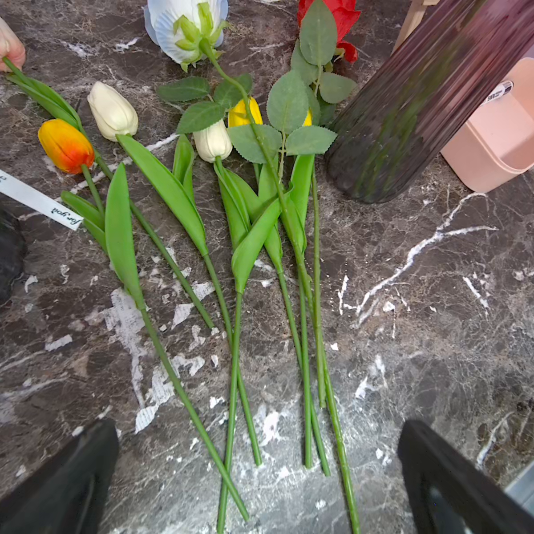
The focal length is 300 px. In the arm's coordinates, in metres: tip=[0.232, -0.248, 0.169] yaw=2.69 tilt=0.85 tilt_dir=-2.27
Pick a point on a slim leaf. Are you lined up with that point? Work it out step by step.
Slim leaf: at (185, 90)
Going straight down, the gripper lands at: (204, 402)
Error right in the picture ~ -0.037 m
Error up in the picture ~ 0.267 m
Picture right, in the arm's axes = (cos(yaw), sin(yaw)) = (cos(2.69), sin(2.69)) = (-0.900, 0.436)
Picture up, in the arm's axes = (-sin(yaw), cos(yaw)) = (-0.436, -0.900)
Move = error right * picture right + error up * picture up = -0.037 * (-0.900, 0.436) + 0.267 * (-0.436, -0.900) = (-0.083, -0.256) m
Target = tip + move = (0.232, -0.248) + (-0.083, -0.256) = (0.149, -0.504) m
Length of the move = sqrt((-0.083)**2 + (-0.256)**2) = 0.269 m
Lined up (within 0.02 m)? 0.269 >= 0.02, so no
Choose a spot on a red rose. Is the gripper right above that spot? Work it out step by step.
Red rose: at (342, 21)
Going straight down, the gripper lands at: (204, 402)
Error right in the picture ~ 0.127 m
Error up in the picture ~ 0.371 m
Picture right, in the arm's axes = (cos(yaw), sin(yaw)) = (cos(2.69), sin(2.69)) = (-0.900, 0.436)
Picture up, in the arm's axes = (-sin(yaw), cos(yaw)) = (-0.436, -0.900)
Move = error right * picture right + error up * picture up = 0.127 * (-0.900, 0.436) + 0.371 * (-0.436, -0.900) = (-0.276, -0.279) m
Target = tip + move = (0.232, -0.248) + (-0.276, -0.279) = (-0.044, -0.527) m
Length of the move = sqrt((-0.276)**2 + (-0.279)**2) = 0.392 m
Lined up (within 0.02 m)? 0.392 >= 0.02, so no
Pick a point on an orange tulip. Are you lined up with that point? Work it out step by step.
Orange tulip: at (66, 145)
Going straight down, the gripper lands at: (204, 402)
Error right in the picture ~ -0.125 m
Error up in the picture ~ 0.184 m
Picture right, in the arm's axes = (cos(yaw), sin(yaw)) = (cos(2.69), sin(2.69)) = (-0.900, 0.436)
Picture up, in the arm's axes = (-sin(yaw), cos(yaw)) = (-0.436, -0.900)
Move = error right * picture right + error up * picture up = -0.125 * (-0.900, 0.436) + 0.184 * (-0.436, -0.900) = (0.032, -0.220) m
Target = tip + move = (0.232, -0.248) + (0.032, -0.220) = (0.264, -0.468) m
Length of the move = sqrt(0.032**2 + (-0.220)**2) = 0.222 m
Lined up (within 0.02 m)? 0.222 >= 0.02, so no
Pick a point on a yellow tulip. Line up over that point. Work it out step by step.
Yellow tulip: at (238, 119)
Going straight down, the gripper lands at: (204, 402)
Error right in the picture ~ 0.015 m
Error up in the picture ~ 0.235 m
Picture right, in the arm's axes = (cos(yaw), sin(yaw)) = (cos(2.69), sin(2.69)) = (-0.900, 0.436)
Picture up, in the arm's axes = (-sin(yaw), cos(yaw)) = (-0.436, -0.900)
Move = error right * picture right + error up * picture up = 0.015 * (-0.900, 0.436) + 0.235 * (-0.436, -0.900) = (-0.116, -0.205) m
Target = tip + move = (0.232, -0.248) + (-0.116, -0.205) = (0.116, -0.453) m
Length of the move = sqrt((-0.116)**2 + (-0.205)**2) = 0.236 m
Lined up already (within 0.02 m)? 0.236 >= 0.02, so no
